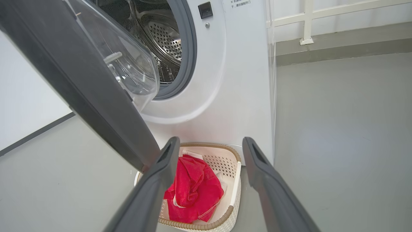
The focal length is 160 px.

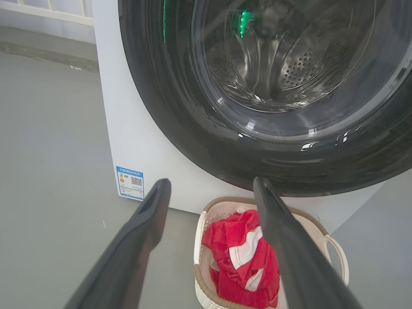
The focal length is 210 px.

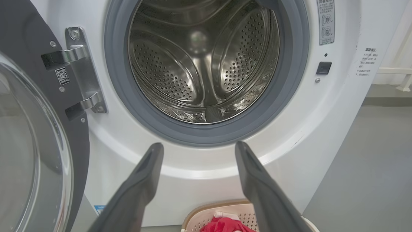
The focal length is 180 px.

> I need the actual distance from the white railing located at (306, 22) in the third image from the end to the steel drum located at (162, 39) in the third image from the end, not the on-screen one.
31.3 inches
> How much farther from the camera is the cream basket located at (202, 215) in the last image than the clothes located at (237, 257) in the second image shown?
2.3 inches
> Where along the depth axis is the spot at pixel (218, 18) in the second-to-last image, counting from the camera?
12.3 inches
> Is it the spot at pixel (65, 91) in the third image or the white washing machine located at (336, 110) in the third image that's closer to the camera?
The spot at pixel (65, 91) in the third image
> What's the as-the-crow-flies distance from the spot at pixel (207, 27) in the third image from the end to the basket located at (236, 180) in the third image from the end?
12.3 inches
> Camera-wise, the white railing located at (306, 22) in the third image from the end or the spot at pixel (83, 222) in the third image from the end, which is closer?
The spot at pixel (83, 222) in the third image from the end
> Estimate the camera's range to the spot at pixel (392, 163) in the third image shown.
29.2 inches
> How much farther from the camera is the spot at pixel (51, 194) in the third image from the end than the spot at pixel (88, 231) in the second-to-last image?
8.5 inches
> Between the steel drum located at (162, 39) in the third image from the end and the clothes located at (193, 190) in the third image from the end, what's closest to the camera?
The clothes
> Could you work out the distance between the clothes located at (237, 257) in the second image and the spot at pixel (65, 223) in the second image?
16.9 inches
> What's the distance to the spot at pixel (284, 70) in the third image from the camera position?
12.7 inches
